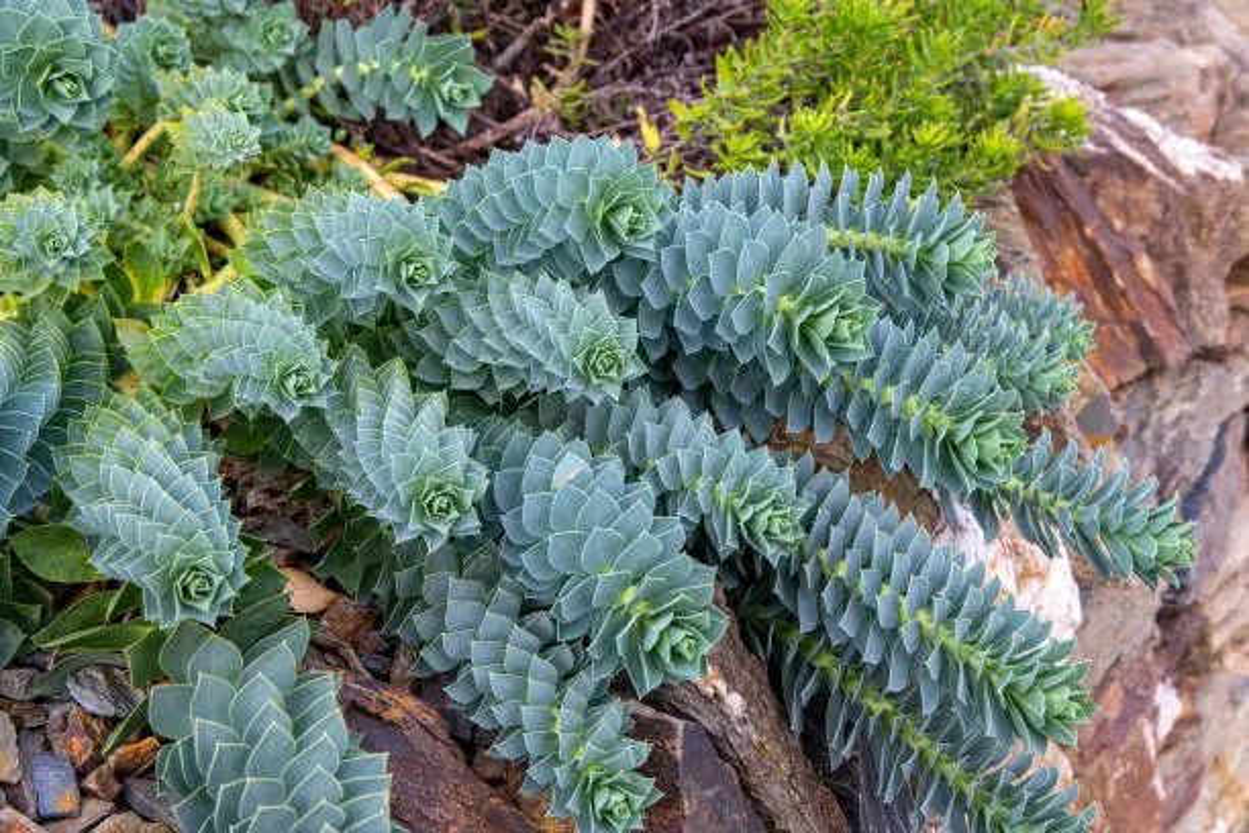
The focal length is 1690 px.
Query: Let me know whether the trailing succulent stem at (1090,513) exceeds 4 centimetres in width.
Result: yes
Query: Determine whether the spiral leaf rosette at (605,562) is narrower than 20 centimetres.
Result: yes
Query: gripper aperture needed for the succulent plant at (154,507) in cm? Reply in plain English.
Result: Approximately 8.0 centimetres.
